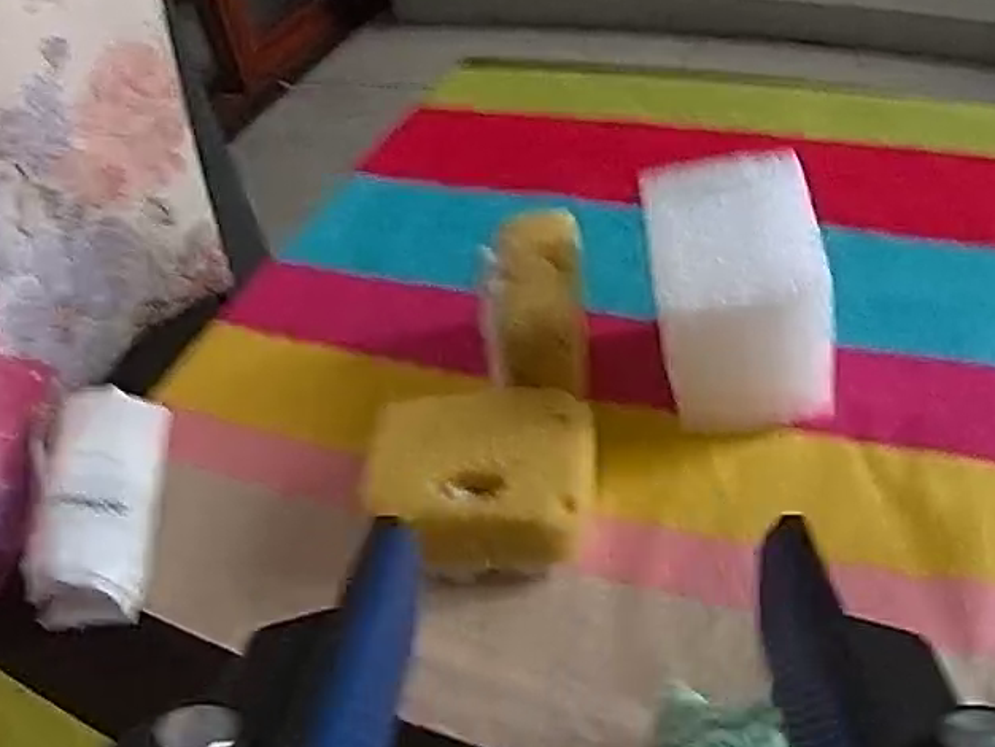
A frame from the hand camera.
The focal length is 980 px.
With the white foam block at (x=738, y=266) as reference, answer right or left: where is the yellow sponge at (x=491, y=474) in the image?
Left.
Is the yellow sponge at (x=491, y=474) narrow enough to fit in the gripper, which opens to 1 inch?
Nope.
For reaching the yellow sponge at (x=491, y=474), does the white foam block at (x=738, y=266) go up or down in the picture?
Down.
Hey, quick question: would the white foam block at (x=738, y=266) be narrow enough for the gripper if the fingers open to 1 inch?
Nope.
